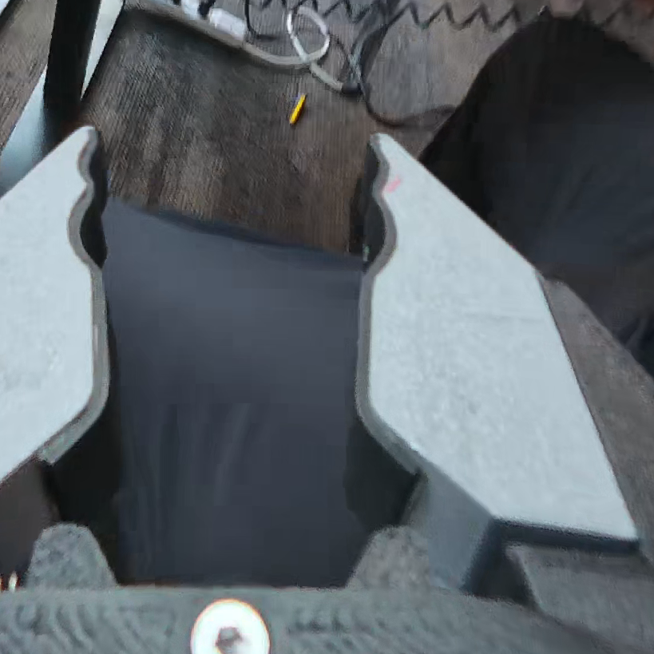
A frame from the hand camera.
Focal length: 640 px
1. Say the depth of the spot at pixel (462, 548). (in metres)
0.073
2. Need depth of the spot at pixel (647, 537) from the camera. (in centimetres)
7.1
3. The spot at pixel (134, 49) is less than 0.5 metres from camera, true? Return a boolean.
false
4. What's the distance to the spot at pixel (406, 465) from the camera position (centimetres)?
7.4
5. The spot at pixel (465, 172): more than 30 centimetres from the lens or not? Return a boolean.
true
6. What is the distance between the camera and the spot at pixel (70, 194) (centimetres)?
10.1
